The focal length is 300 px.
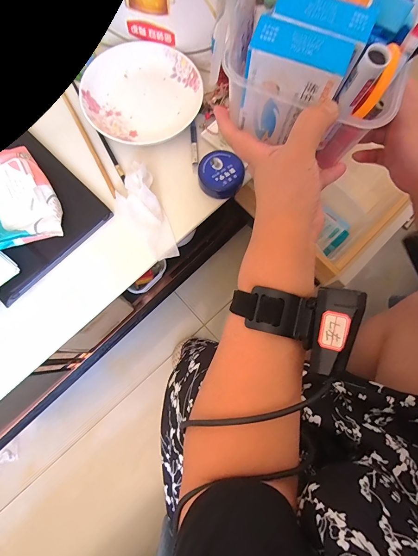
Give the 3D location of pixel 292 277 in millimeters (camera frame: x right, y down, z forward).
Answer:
(69, 0, 249)

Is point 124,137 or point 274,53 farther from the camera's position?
point 124,137

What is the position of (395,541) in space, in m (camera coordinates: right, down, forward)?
(0.116, 0.164, 0.189)

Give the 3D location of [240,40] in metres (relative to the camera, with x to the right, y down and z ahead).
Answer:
(0.026, -0.195, 0.249)

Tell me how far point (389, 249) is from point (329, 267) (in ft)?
2.098

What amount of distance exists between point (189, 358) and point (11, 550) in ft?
2.516

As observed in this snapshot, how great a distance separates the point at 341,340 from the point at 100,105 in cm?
48.4

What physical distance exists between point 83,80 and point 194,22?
186 millimetres

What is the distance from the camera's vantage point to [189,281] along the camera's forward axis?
85.0 cm

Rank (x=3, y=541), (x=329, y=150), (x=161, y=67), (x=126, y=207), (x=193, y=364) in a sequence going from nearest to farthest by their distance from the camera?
(x=329, y=150) → (x=193, y=364) → (x=126, y=207) → (x=161, y=67) → (x=3, y=541)

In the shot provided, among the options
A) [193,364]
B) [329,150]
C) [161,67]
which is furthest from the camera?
[161,67]

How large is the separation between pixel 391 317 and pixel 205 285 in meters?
0.501

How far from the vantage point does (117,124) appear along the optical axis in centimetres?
47.0

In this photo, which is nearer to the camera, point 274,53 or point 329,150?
point 274,53

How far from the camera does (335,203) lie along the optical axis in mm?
600

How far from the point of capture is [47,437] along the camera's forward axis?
765 millimetres

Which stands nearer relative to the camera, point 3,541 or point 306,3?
point 306,3

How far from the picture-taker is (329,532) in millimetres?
180

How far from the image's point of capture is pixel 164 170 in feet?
1.512

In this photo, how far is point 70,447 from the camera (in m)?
0.787

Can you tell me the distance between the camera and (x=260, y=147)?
10.92 inches

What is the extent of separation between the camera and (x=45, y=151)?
18.00 inches

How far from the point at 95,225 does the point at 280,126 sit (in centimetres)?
28.2
